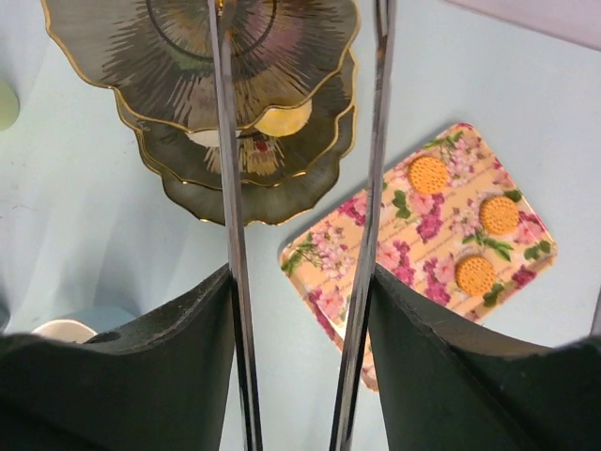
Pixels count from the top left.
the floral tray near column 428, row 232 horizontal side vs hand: Right.
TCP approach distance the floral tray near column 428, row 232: 20.0 cm.
